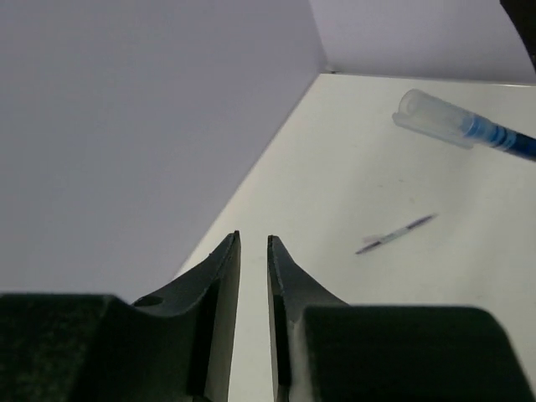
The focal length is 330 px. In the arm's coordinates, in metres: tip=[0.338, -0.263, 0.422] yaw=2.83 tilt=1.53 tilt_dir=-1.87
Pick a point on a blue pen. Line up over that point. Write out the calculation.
Blue pen: pixel (475, 126)
Spot straight below the gripper: (376, 382)
Gap right in the image ≈ 0.100 m
Gap up in the image ≈ 0.027 m
Image right, in the arm's axes = (cos(yaw), sin(yaw)) = (cos(2.83), sin(2.83)) = (-0.952, 0.307)
Image up, in the arm's axes = (-sin(yaw), cos(yaw)) = (-0.307, -0.952)
Move = gap right × image right + gap up × image up = 0.100 × (-0.952, 0.307) + 0.027 × (-0.307, -0.952) = (-0.103, 0.005) m
New position = tip + move = (0.338, -0.263) + (-0.103, 0.005) = (0.235, -0.258) m
Distance to move = √((-0.103)² + 0.005²) = 0.103 m
Lined up to begin with (within 0.02 m)? 0.103 ≥ 0.02, so no
